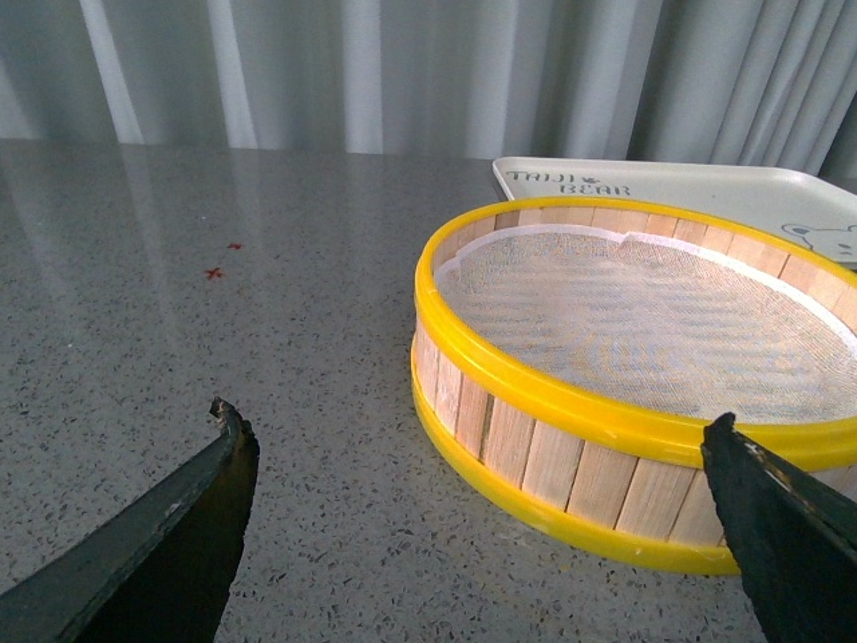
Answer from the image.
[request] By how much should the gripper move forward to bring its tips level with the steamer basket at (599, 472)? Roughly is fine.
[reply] Approximately 0.06 metres.
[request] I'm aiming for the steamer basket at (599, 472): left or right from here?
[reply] Right.
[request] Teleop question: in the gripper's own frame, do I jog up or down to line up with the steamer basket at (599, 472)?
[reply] Down.
